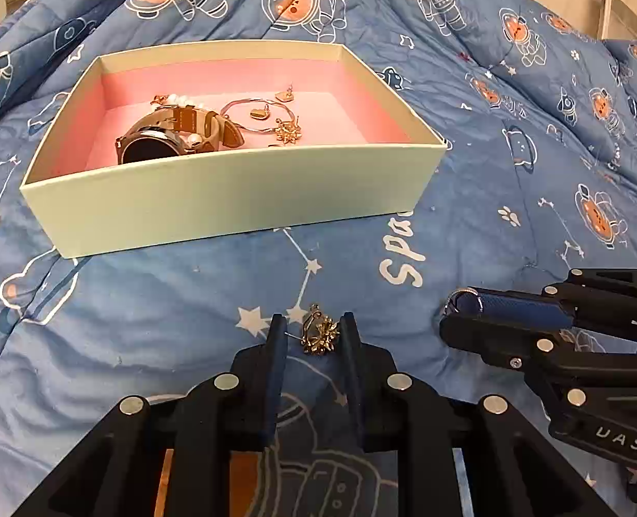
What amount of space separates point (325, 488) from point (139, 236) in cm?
12.9

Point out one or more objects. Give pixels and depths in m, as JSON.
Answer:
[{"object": "watch", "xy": [172, 136], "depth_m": 0.129}, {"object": "pale green box", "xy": [233, 198], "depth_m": 0.129}, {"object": "small gold earring", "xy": [320, 336], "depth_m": 0.124}]

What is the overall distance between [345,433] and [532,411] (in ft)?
0.33

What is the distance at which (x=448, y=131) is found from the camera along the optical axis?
0.851ft

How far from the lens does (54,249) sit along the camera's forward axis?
118 mm

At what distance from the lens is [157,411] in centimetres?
6.9

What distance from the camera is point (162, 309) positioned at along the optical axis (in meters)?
0.12

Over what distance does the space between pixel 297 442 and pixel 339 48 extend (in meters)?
0.27

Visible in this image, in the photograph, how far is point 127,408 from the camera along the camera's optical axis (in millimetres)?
64

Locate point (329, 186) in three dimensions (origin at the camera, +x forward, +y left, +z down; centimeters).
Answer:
(14.3, -0.5, -3.3)

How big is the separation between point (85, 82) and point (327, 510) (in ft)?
0.84

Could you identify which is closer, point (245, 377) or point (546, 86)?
point (245, 377)

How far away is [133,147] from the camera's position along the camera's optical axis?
127 mm

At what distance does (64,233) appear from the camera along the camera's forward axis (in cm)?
10.7

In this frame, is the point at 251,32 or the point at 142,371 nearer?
the point at 142,371

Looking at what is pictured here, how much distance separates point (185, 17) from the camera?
21.8 centimetres

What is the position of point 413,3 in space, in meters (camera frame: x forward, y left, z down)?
(0.308, -0.130, -0.339)

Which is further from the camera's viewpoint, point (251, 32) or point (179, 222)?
point (251, 32)
